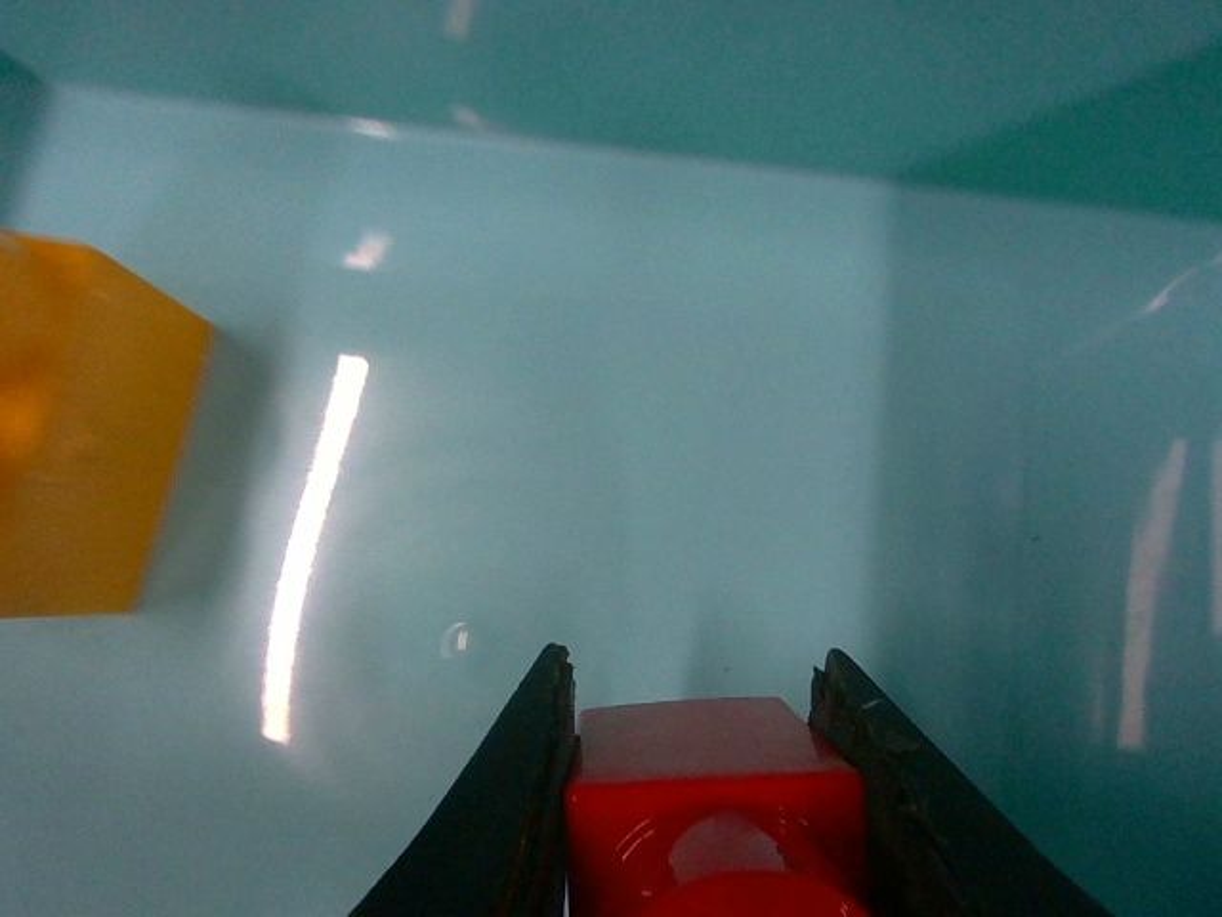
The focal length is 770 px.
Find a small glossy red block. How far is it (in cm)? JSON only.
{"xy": [711, 807], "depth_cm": 7.2}
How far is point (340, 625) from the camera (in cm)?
16.0
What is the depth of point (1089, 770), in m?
0.150
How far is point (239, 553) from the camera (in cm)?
16.3
